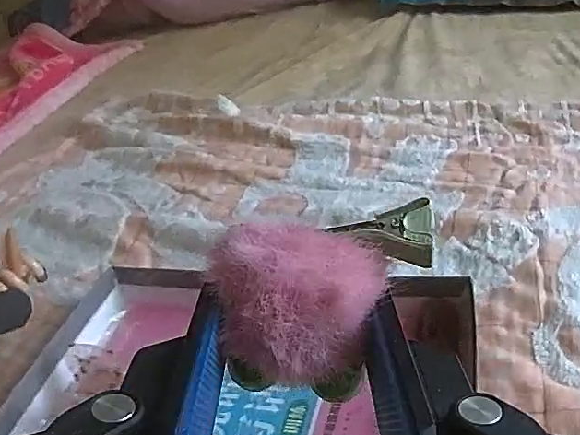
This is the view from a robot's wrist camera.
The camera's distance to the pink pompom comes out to 4in.
